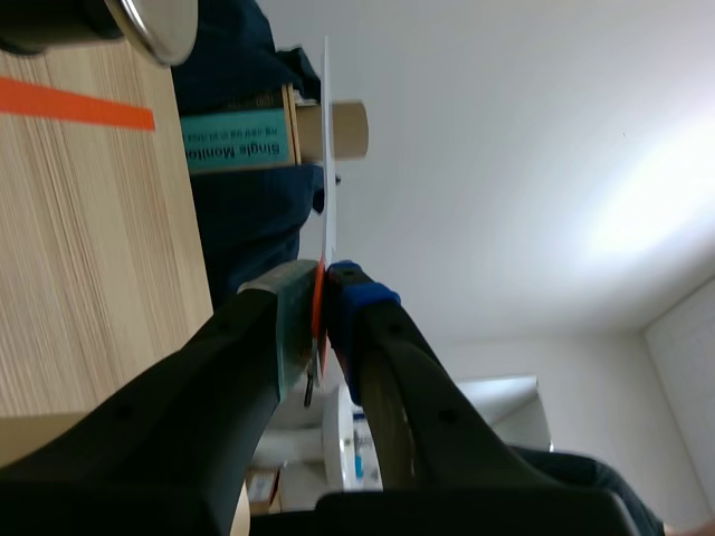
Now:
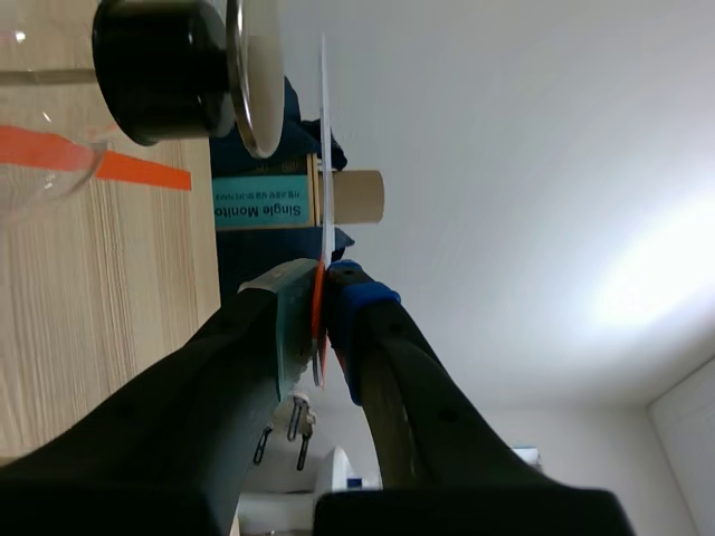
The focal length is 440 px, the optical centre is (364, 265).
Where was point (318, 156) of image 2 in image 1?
[295, 90]
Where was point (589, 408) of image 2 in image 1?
[586, 335]
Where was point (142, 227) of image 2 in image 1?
[99, 171]
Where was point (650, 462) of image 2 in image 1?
[643, 384]
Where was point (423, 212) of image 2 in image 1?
[415, 146]
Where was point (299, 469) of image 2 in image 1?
[307, 405]
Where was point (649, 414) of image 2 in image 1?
[644, 339]
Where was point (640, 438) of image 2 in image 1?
[635, 361]
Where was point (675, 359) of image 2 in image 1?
[671, 284]
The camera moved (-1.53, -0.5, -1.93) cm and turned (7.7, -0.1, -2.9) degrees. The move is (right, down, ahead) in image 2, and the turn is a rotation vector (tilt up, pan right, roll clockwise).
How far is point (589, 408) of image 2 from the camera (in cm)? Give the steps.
In image 1: (586, 335)
Lens distortion: small
Without the rotation = (586, 335) rotated by (-7.7, 0.1, 2.9) degrees = (589, 409)
Disparity in y = 409 - 408 = 1 px, too small to triangulate
Estimated depth ≈ 242.8 cm
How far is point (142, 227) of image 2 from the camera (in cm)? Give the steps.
In image 1: (99, 171)
Lens distortion: small
Without the rotation = (99, 171) rotated by (-7.7, 0.1, 2.9) degrees = (109, 219)
Disparity in x = 109 - 142 = -33 px
Pixels from centre = 109 - 364 = -255 px
Depth = (focal length * move right - pixels from centre * move ahead) / disparity = (440 * (-1.53) - (-255) * (-1.93)) / (-33) = (-673.2 - 492.15) / (-33) = -1165.35 / (-33) = 35.3 cm
